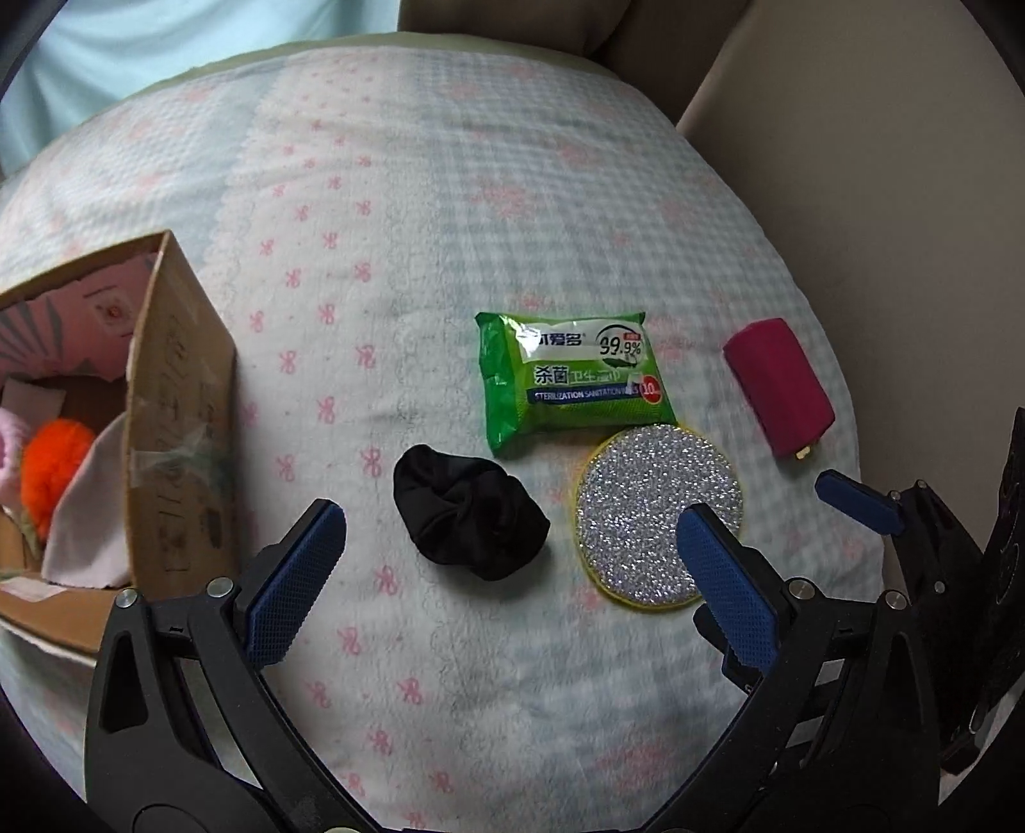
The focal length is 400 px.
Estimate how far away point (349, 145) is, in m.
0.27
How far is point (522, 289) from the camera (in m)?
0.25
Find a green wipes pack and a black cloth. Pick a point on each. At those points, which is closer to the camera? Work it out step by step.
Green wipes pack: at (553, 374), depth: about 20.5 cm
Black cloth: at (467, 513), depth: about 15.9 cm
Compare the depths: 15.9 < 20.5
Closer to the camera: black cloth
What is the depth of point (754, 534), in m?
0.22
